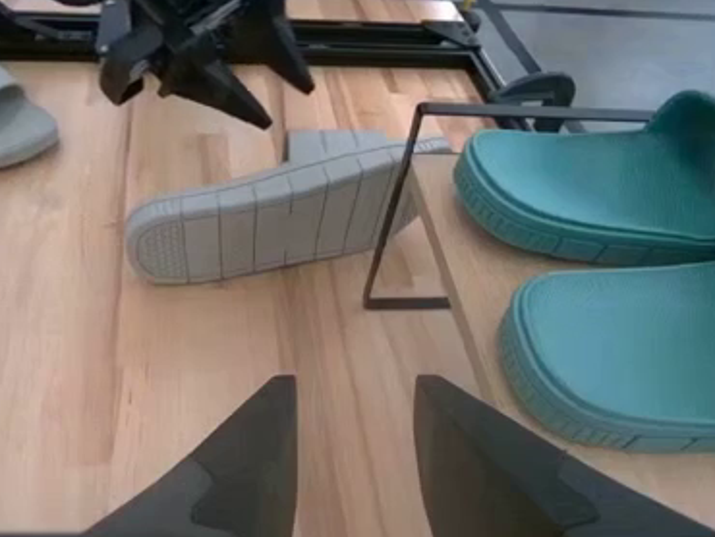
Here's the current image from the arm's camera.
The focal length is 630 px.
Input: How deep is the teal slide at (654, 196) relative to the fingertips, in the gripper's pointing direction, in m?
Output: The along-axis distance from the fingertips to the teal slide at (654, 196) works out to 0.238 m.
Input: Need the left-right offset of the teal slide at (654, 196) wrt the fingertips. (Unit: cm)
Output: The left/right gap between the gripper fingers and the teal slide at (654, 196) measures 17.9 cm to the right.
